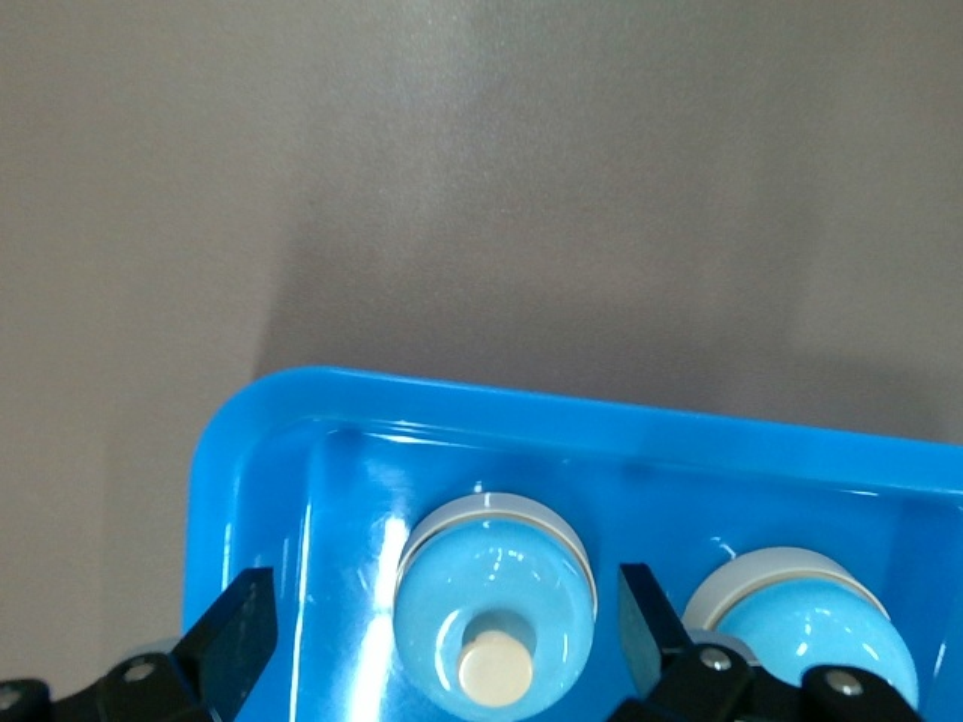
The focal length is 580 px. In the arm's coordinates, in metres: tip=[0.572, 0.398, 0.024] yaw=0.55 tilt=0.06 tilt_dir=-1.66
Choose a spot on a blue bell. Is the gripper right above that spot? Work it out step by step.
Blue bell: pixel (495, 617)
Going straight down, the gripper lands at: (446, 575)
Gap right in the picture ≈ 0.014 m
Gap up in the picture ≈ -0.004 m
Picture right, in the arm's axes = (cos(yaw), sin(yaw)) = (cos(0.55), sin(0.55)) = (0.853, 0.523)
Picture up, in the arm's axes = (-sin(yaw), cos(yaw)) = (-0.523, 0.853)
Move = gap right · picture right + gap up · picture up = 0.014 · (0.853, 0.523) + (-0.004) · (-0.523, 0.853) = (0.014, 0.004) m
Goal = tip + move = (0.572, 0.398) + (0.014, 0.004) = (0.586, 0.402) m
Length of the move = √(0.014² + 0.004²) = 0.015 m
Lined up (within 0.02 m)? 0.015 < 0.02, so yes
